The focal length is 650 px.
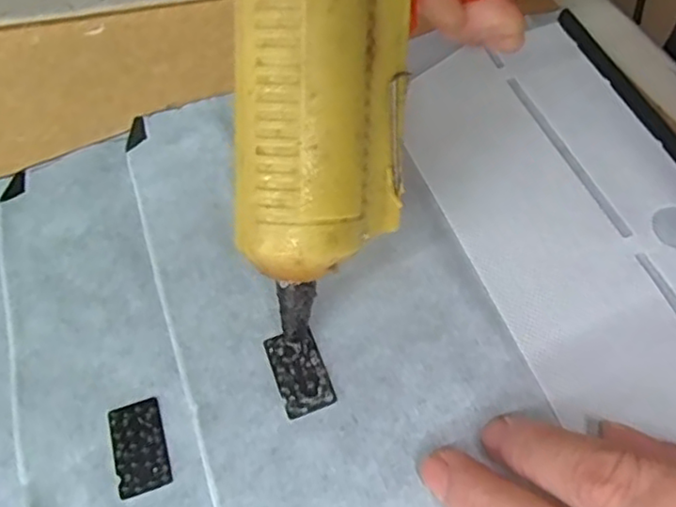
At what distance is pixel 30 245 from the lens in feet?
0.793

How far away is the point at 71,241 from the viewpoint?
24.3 centimetres

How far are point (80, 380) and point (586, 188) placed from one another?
0.189m

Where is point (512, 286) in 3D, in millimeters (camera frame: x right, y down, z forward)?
(59, 11, 218)

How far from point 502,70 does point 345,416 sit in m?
0.160

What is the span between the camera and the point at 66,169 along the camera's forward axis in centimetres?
25.9

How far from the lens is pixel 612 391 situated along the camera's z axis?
19.8 cm

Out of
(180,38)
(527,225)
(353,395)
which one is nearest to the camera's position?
(353,395)

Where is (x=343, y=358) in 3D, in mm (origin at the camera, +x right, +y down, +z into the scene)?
(2, 34, 210)

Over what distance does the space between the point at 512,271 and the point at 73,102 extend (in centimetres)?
20.0

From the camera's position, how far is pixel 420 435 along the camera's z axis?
196 mm

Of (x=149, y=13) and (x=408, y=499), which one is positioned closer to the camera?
(x=408, y=499)

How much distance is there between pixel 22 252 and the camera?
9.46 inches

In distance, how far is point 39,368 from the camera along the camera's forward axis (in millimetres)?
218

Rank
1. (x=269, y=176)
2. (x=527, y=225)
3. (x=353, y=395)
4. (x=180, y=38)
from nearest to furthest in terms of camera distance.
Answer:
(x=269, y=176), (x=353, y=395), (x=527, y=225), (x=180, y=38)

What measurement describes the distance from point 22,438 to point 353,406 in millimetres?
106

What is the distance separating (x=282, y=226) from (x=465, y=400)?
0.258 ft

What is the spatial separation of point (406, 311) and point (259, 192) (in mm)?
67

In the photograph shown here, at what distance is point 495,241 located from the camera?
0.746 feet

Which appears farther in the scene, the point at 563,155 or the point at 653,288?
the point at 563,155

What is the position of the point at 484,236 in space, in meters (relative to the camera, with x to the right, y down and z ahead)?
(0.052, -0.006, 0.228)

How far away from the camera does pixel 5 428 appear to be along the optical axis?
20.7 centimetres

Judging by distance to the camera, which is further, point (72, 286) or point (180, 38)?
point (180, 38)
